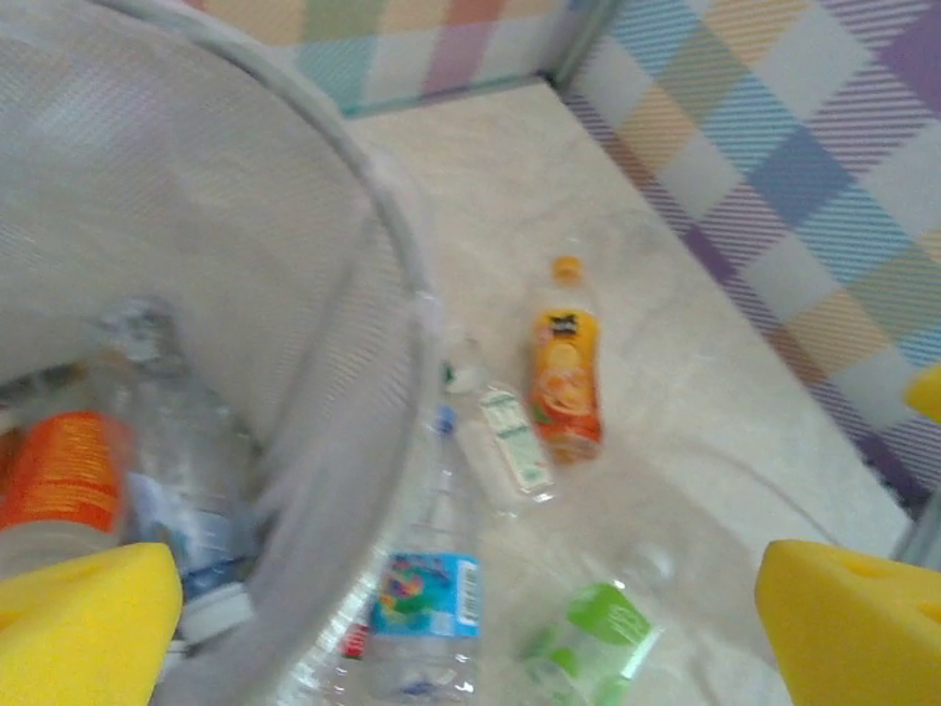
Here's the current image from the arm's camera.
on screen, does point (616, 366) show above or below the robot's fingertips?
In the photo, point (616, 366) is above the robot's fingertips.
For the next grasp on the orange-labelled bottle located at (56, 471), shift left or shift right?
I'm going with left.
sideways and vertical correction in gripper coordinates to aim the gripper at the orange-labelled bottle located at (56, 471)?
You'd move 20.1 cm to the left and 10.4 cm down.
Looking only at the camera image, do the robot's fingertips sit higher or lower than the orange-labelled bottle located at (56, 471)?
In the camera image, the robot's fingertips appear lower than the orange-labelled bottle located at (56, 471).
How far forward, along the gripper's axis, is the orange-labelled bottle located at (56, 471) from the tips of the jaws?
I'd say 16.2 cm.
